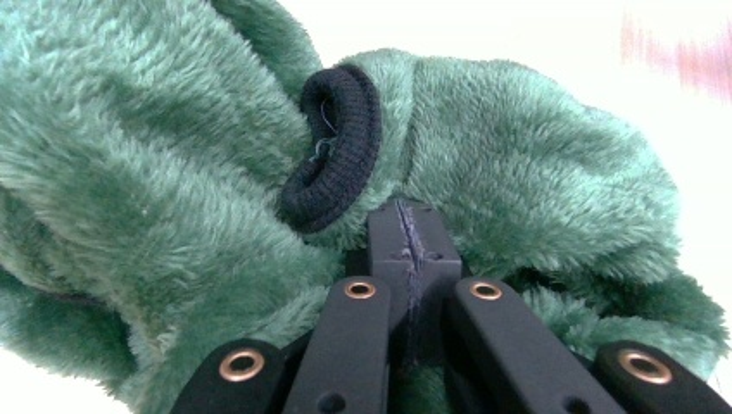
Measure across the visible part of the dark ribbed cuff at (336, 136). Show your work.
Real span ≈ 4.2 cm
Edges: (315, 231), (353, 66)
Apparent span = √((353 - 315)² + (231 - 66)²) = 169 px
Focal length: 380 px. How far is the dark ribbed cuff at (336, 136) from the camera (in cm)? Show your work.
Depth = focal length × real span / apparent span = 380 × 4.2 / 169 = 9.4 cm
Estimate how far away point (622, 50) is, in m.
0.177
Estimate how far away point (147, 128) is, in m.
0.074
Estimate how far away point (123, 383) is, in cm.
8.3
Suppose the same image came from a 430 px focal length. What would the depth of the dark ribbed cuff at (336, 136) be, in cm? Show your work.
Depth = focal length × real span / apparent span = 430 × 4.2 / 169 = 10.7 cm
